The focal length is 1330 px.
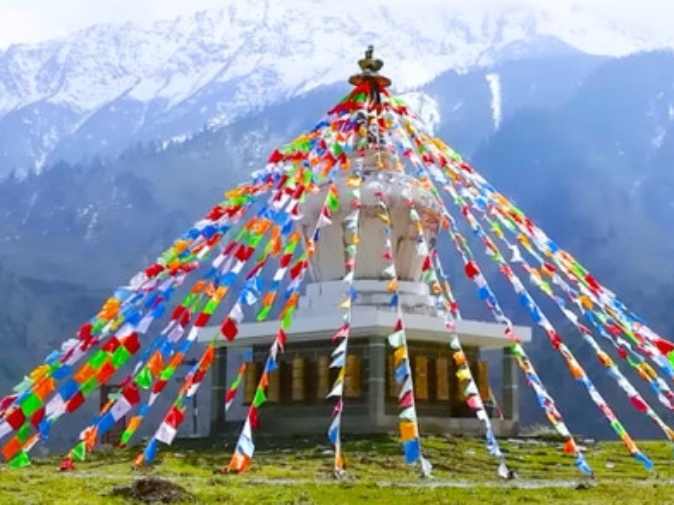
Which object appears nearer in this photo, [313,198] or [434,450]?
[434,450]

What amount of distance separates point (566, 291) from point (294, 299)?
8.00 meters

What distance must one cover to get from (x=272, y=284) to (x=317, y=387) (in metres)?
4.61

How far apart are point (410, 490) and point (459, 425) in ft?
40.8

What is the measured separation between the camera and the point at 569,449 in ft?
121

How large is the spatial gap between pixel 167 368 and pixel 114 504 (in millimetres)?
7314

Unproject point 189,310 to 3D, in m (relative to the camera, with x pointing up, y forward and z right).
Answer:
(-1.60, 37.28, -4.09)

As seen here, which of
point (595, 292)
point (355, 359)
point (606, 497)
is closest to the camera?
point (606, 497)

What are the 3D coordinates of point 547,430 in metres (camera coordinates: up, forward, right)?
(-6.42, 47.99, 7.61)

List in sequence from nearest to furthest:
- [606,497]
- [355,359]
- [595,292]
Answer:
1. [606,497]
2. [595,292]
3. [355,359]

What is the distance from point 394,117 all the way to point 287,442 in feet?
35.7

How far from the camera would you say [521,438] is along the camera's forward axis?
45.7 m

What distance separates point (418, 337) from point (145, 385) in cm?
1141

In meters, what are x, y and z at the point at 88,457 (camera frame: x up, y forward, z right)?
(-6.07, 39.86, -7.34)

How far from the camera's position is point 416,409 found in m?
43.5

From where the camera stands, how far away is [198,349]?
5672 cm

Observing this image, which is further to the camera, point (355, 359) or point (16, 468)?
point (355, 359)

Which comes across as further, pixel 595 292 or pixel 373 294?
pixel 373 294

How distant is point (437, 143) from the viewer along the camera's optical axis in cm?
4209

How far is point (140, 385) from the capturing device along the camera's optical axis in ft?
117

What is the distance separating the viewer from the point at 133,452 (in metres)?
41.6

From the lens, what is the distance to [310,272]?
157 feet

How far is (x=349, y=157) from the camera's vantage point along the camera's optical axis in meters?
45.2
